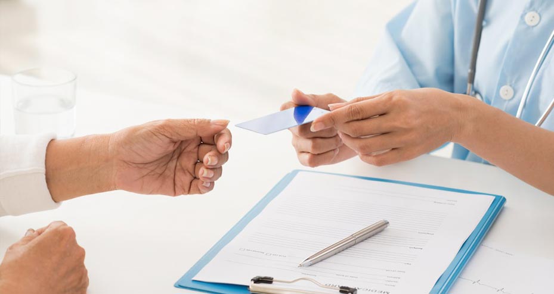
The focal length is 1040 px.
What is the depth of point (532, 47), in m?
1.212
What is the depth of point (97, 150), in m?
1.082
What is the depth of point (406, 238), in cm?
102.6
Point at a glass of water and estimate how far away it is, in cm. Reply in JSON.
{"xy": [45, 102], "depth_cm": 121.0}
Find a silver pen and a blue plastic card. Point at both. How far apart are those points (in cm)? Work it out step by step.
Silver pen: pixel (346, 243), depth: about 100.2 cm
Blue plastic card: pixel (283, 119), depth: about 107.8 cm
Gap in the image plane: about 13.5 cm
Depth gap = 107.8 - 100.2 = 7.6 cm
Straight-line distance = sqrt(gap in the image plane^2 + depth gap^2) = sqrt(13.5^2 + 7.6^2) = 15.5 cm
